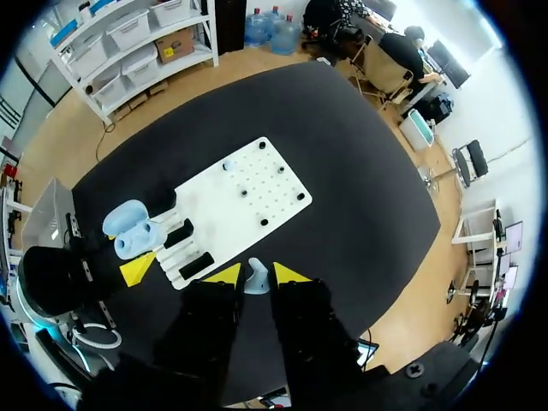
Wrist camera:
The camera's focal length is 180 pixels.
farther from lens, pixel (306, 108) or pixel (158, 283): pixel (306, 108)
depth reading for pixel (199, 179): 31 centimetres
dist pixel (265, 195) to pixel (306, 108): 24 centimetres
